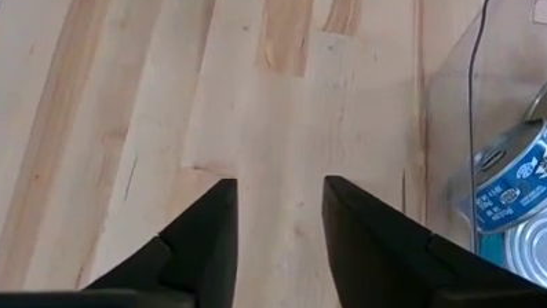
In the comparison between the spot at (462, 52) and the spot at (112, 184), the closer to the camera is the spot at (112, 184).
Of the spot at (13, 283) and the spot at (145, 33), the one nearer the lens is the spot at (13, 283).
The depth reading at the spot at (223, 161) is 35.1 centimetres.
